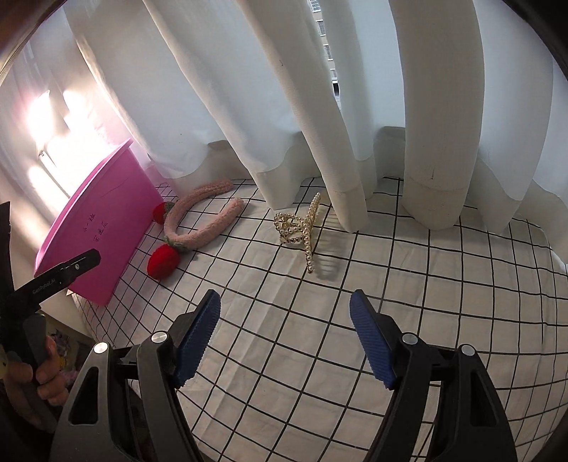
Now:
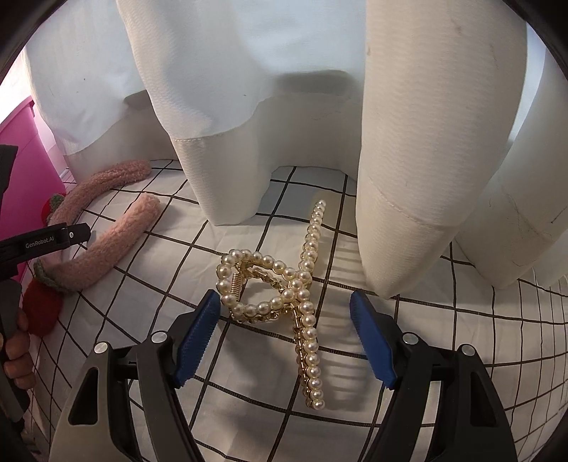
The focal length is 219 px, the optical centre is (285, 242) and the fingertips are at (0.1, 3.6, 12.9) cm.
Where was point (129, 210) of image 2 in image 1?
[226, 207]
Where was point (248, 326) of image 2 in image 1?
[287, 247]
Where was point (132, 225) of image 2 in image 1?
[230, 213]
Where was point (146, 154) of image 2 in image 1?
[227, 175]
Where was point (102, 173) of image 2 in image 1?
[201, 189]
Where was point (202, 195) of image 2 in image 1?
[267, 197]
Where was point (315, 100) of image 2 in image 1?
[314, 143]
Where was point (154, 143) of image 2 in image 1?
[231, 169]
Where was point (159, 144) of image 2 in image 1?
[235, 170]
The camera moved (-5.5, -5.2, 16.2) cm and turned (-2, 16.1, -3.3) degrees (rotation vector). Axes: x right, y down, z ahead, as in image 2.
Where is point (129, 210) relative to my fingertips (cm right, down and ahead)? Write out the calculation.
Same point in image 1: (226, 207)
Lens distortion: too large to triangulate
Estimated depth: about 14.0 cm
Right of the camera: about -12.3 cm
Down from the camera: about -2.5 cm
From the fingertips = (right, down, depth) - fingertips = (-12.3, -2.5, 14.0) - (0.1, 3.6, 12.9) = (-12.4, -6.1, 1.1) cm
Is that point where the fingertips would close? no
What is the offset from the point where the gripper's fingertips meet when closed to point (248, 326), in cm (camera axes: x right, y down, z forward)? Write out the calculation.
Same point in image 1: (287, 247)
Lens distortion: small
Without the rotation = (287, 247) rotated by (2, -16.1, 3.3) degrees = (224, 238)
Parallax in y = 238 - 326 = -88 px
Pixels from centre = 238 - 242 = -4 px
Depth = (focal length * move down - pixels from centre * move ahead) / parallax = (219 * (-5.2) - (-4) * 16.2) / (-88) = (-1138.8 - (-64.8)) / (-88) = -1074 / (-88) = 12.2 cm
Right of the camera: about -2.2 cm
Down from the camera: about 5.1 cm
From the fingertips = (right, down, depth) - fingertips = (-2.2, 5.1, 12.2) - (0.1, 3.6, 12.9) = (-2.3, 1.5, -0.7) cm
Is that point where the fingertips would close? maybe
